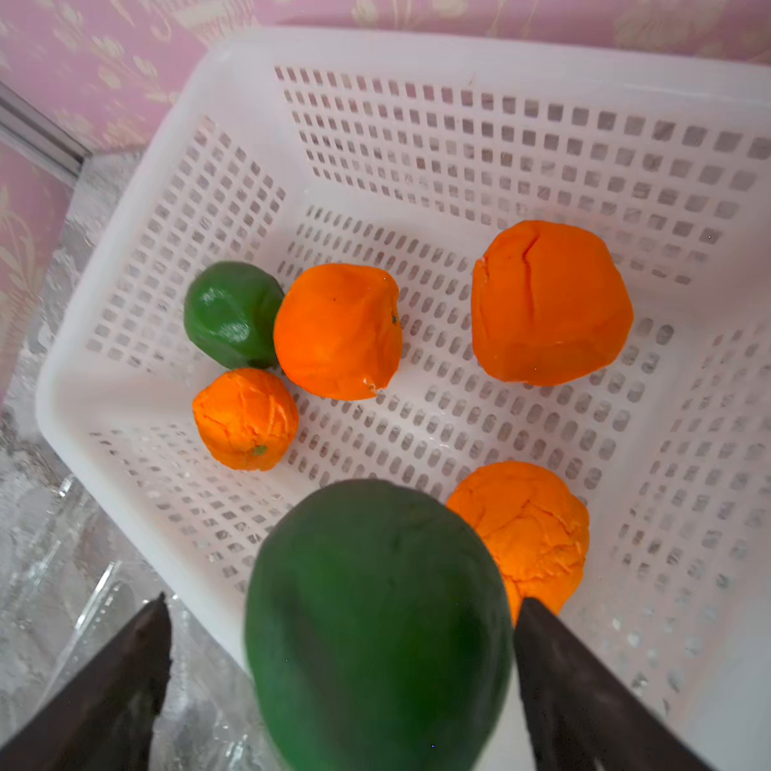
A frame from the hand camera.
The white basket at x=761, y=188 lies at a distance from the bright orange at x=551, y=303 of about 7 centimeters.
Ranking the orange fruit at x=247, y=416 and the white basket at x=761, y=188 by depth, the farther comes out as the orange fruit.
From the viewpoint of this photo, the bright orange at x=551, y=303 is 19 centimeters away.
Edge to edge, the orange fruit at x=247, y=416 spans 6 centimeters.
